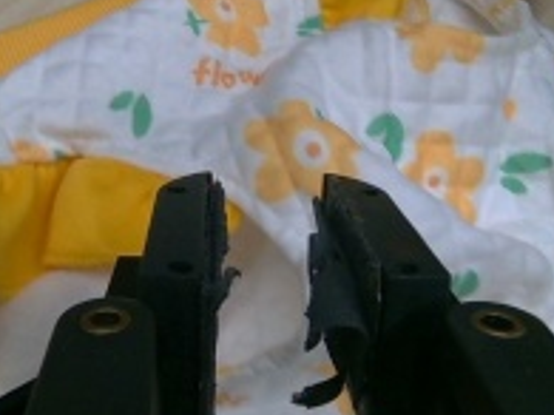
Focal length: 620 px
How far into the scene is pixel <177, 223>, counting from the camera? 8.7 centimetres
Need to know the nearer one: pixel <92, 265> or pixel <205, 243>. pixel <205, 243>
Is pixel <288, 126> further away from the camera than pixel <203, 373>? yes
